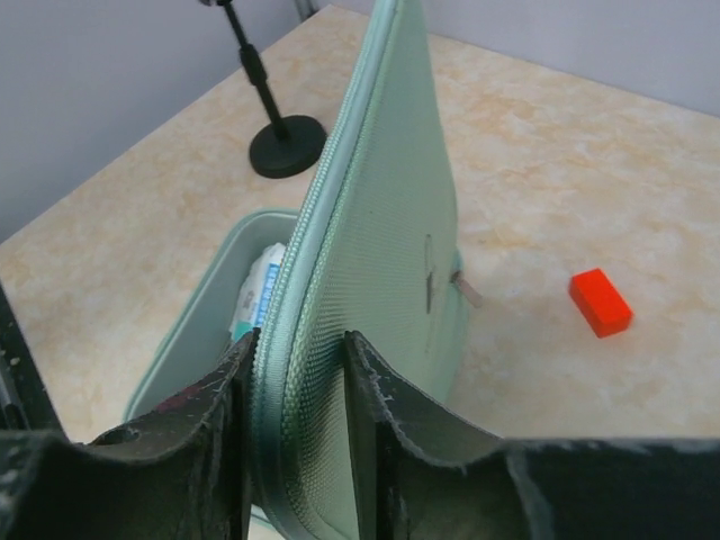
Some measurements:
Query: The spot at pixel (x=260, y=46): more than 2200 millimeters from the lens or not?
Result: No.
Query: Please tell me the depth of the spot at pixel (x=257, y=113) as seen from the camera.
Result: 724 millimeters.
Query: Check which of the spot at pixel (x=458, y=146) and the spot at pixel (x=374, y=137) is farther from the camera.
Result: The spot at pixel (x=458, y=146).
Query: What's the camera depth reading for the spot at pixel (x=519, y=413)?
Result: 397 millimeters.
Query: Tell me: the spot at pixel (x=68, y=317) or the spot at pixel (x=61, y=80), which is nearer the camera?
Result: The spot at pixel (x=68, y=317).
